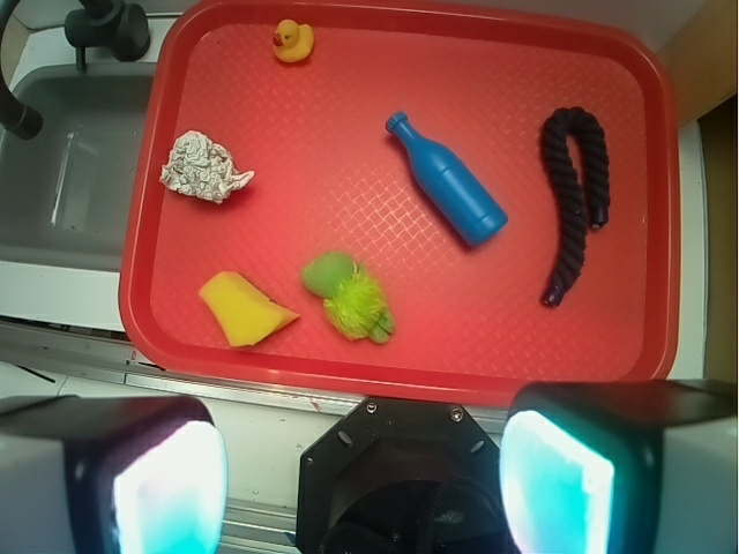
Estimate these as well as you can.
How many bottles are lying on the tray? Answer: Just one
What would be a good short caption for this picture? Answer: Assorted objects on a red tray
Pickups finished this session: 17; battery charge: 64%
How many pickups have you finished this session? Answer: 17 pickups
Quick sanity check: the red tray @ <646, 173> more than 70 centimeters out from the camera? Return a boolean. Answer: False
Which of the yellow sponge @ <245, 309> and the surface at <269, 89> is at the front, depth-wise? Answer: The nearer one is the yellow sponge @ <245, 309>.
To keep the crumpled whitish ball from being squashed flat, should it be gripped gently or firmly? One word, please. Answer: Gently
